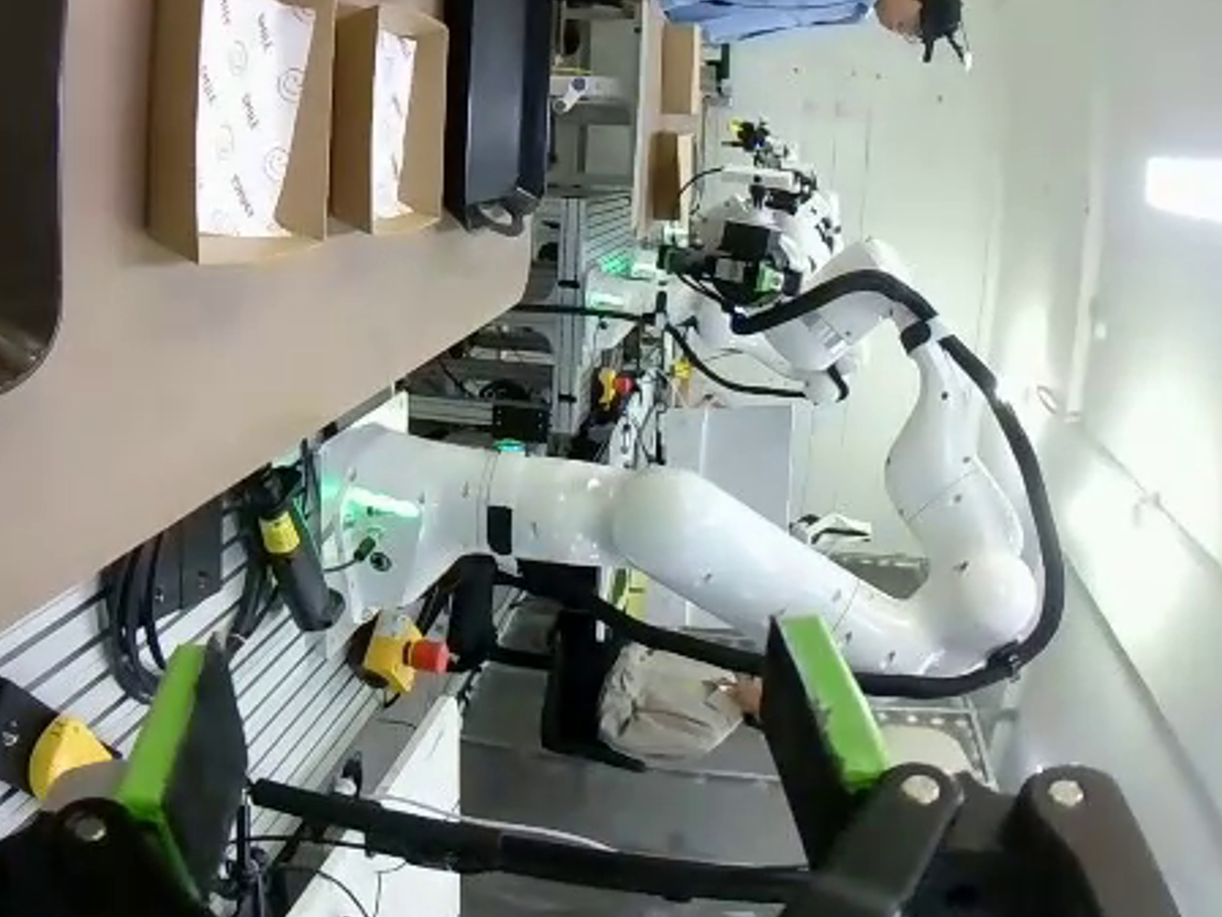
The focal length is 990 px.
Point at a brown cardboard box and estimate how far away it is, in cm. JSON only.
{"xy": [357, 31], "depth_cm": 58.1}
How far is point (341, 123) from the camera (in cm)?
59.2
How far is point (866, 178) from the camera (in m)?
4.747
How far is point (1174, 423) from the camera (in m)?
2.932
